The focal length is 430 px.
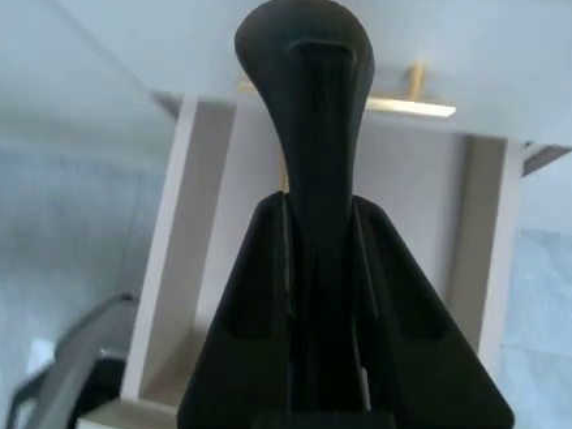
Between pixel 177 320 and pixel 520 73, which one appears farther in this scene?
pixel 177 320

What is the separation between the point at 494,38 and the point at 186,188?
32.9 cm

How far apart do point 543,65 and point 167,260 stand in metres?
0.37

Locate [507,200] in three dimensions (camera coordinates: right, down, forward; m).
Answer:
(0.227, -0.015, 0.433)

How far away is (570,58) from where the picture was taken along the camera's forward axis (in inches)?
10.43

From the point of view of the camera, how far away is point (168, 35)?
29.2 cm

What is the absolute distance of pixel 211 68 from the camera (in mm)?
339

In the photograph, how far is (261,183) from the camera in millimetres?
587

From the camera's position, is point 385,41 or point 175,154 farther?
point 175,154

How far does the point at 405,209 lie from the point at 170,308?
32.7 centimetres

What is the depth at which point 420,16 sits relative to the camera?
239mm

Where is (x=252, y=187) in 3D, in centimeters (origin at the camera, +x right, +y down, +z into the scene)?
(-4.7, -3.7, 58.6)

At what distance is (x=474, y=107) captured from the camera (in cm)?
36.0

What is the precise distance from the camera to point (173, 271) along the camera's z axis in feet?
1.54

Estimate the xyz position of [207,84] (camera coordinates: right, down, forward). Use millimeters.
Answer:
(-69, -114, 372)

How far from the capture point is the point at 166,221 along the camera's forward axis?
444mm

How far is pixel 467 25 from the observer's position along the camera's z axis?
0.24 metres

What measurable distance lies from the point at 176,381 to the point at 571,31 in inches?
19.95

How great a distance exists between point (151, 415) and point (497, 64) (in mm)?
430

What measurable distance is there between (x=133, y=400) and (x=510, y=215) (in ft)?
1.41

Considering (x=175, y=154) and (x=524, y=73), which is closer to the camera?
(x=524, y=73)
